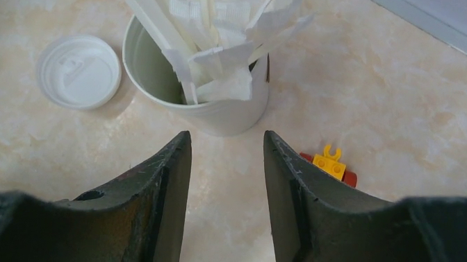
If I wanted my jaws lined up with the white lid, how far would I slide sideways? 18.7 centimetres to the left, roughly.
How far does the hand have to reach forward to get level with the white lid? 18.4 centimetres in the pointing direction.
